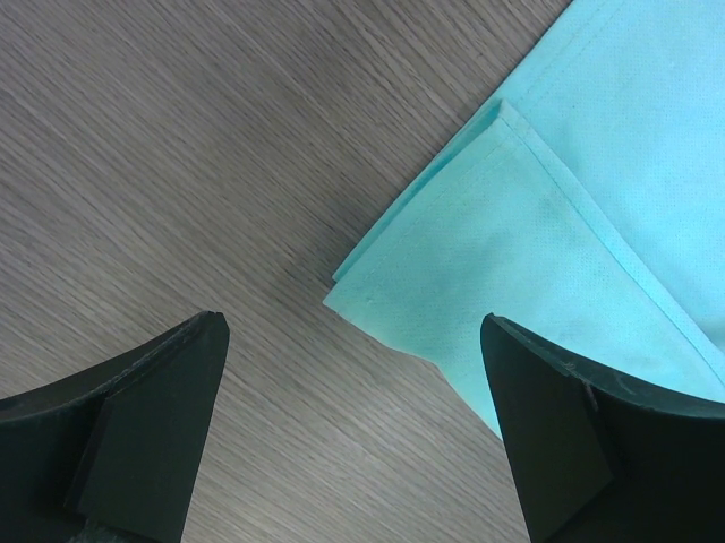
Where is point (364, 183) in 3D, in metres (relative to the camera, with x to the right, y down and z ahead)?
(0.000, -0.038, 0.187)

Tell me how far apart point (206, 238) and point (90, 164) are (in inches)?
2.09

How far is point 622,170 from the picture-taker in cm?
19.6

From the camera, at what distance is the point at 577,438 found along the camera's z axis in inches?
3.39

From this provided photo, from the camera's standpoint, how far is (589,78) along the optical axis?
0.186m

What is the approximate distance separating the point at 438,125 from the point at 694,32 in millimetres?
116

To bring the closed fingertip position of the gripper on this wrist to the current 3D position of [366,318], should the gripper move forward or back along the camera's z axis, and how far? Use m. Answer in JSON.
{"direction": "forward", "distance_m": 0.049}

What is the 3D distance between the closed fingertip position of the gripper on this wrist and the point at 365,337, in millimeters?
53

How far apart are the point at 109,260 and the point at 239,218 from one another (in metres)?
0.057

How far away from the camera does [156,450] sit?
0.099 metres

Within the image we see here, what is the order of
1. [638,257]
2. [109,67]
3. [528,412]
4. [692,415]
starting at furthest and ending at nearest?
[638,257]
[109,67]
[528,412]
[692,415]

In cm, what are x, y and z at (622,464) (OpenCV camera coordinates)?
(4.2, 3.1, 7.2)

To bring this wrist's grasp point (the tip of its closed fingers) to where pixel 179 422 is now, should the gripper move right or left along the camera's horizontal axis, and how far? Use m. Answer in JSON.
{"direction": "left", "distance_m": 0.043}

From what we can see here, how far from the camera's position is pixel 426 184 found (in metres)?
0.189

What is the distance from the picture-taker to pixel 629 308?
20.9 centimetres

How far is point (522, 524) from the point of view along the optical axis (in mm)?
229

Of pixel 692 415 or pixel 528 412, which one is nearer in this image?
pixel 692 415

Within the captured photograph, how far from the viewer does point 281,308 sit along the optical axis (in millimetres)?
195

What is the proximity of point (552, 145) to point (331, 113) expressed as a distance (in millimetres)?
96

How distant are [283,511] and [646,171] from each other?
23.2cm

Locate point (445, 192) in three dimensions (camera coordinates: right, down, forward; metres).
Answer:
(0.035, -0.035, 0.191)

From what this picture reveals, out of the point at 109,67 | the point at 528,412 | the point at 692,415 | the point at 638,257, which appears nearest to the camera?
the point at 692,415

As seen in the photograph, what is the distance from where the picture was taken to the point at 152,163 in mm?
178

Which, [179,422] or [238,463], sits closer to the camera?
[179,422]

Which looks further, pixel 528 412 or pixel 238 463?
pixel 238 463

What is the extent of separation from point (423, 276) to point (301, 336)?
0.197 ft

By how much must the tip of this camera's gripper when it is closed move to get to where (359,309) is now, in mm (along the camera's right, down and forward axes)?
(2, -3, 48)
